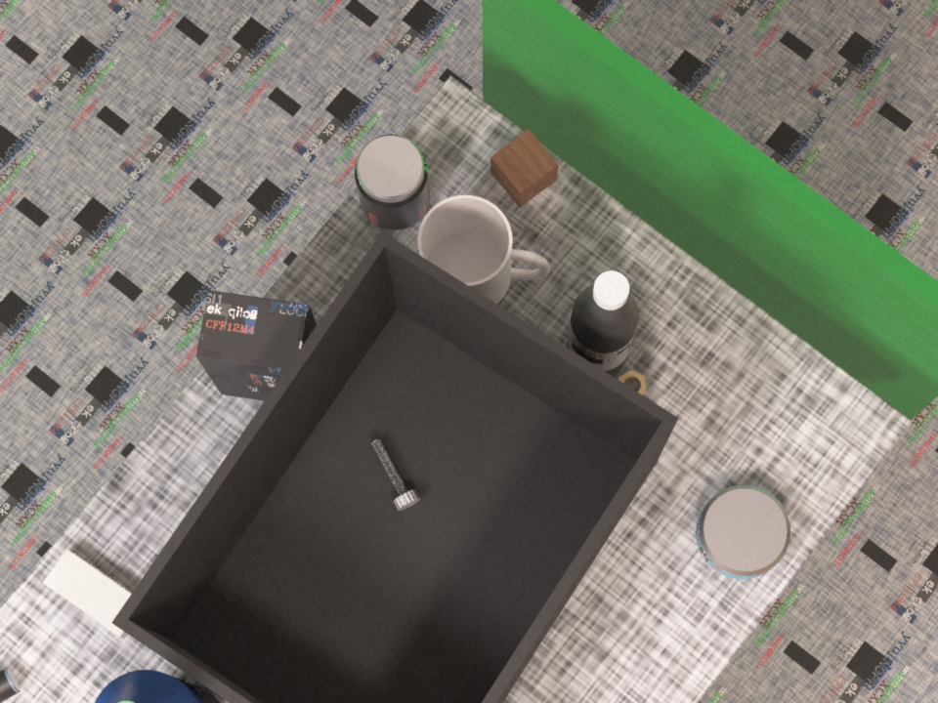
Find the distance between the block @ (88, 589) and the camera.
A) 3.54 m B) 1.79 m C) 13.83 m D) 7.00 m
B) 1.79 m
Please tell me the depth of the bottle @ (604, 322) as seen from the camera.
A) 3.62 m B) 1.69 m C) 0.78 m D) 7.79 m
B) 1.69 m
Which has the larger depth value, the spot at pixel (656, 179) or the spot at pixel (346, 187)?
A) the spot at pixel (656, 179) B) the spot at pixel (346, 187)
B) the spot at pixel (346, 187)
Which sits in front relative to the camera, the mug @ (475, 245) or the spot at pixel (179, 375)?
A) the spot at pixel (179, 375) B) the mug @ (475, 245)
B) the mug @ (475, 245)
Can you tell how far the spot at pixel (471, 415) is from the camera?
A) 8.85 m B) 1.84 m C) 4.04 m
B) 1.84 m
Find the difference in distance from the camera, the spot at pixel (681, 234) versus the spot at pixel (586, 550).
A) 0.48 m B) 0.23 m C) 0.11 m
A) 0.48 m
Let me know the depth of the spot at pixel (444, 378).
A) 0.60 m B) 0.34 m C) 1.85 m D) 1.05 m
C) 1.85 m
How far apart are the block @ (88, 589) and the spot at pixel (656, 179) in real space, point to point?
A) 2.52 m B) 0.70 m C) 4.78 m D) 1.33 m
B) 0.70 m
